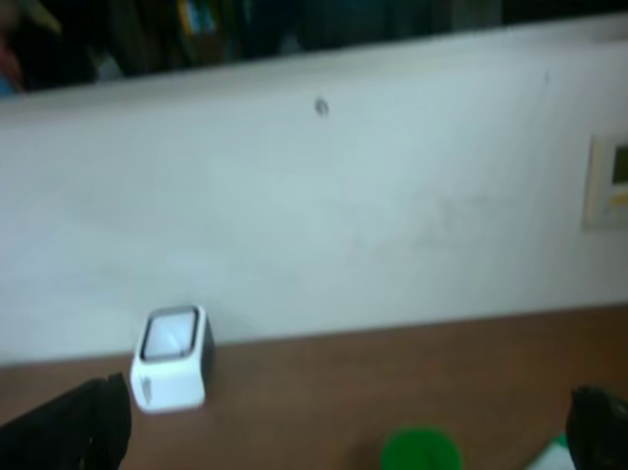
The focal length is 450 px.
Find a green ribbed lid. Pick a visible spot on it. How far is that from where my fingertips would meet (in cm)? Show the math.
Where the fingertips would meet: pixel (335, 407), depth ≈ 9.5 cm
Green ribbed lid: pixel (420, 459), depth ≈ 35.6 cm
Ahead = object depth - fingertip depth = 35.6 - 9.5 = 26.1 cm
Right of the fingertips ≈ 6.8 cm
Down from the fingertips ≈ 13.9 cm
Total distance = sqrt(ahead^2 + right^2 + down^2) = sqrt(26.1^2 + 6.8^2 + 13.9^2) = 30.3 cm
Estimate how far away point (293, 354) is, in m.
0.65
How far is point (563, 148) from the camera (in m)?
0.56
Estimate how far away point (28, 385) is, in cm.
65.4
